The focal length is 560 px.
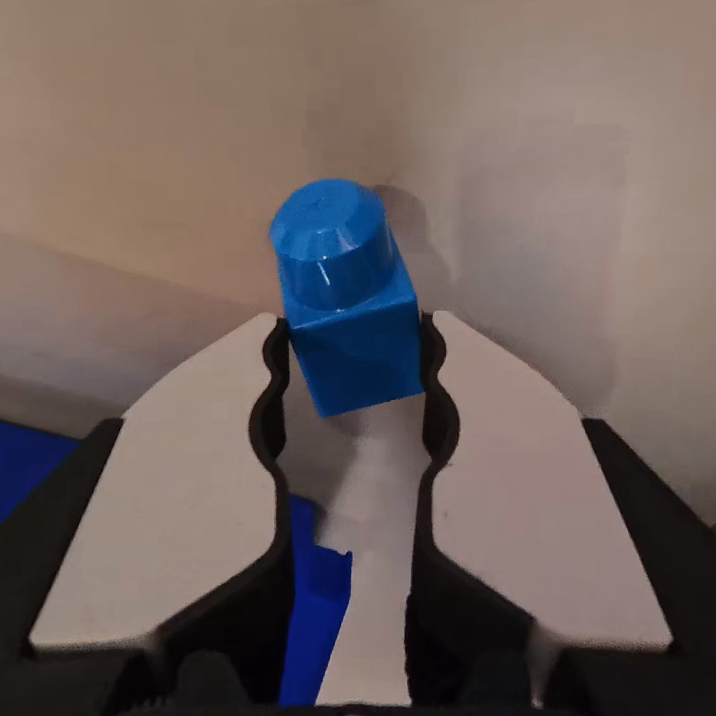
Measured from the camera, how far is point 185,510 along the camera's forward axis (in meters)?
0.077

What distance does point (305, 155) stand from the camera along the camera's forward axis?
171 millimetres

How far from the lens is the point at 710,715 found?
0.180 feet

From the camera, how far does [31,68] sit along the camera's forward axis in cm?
16.0

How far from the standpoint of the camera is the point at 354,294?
0.129 metres

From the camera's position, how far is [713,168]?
16.7 centimetres

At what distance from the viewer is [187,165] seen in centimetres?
17.4

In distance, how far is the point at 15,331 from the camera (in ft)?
0.704

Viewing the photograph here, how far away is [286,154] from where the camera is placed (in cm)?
17.1
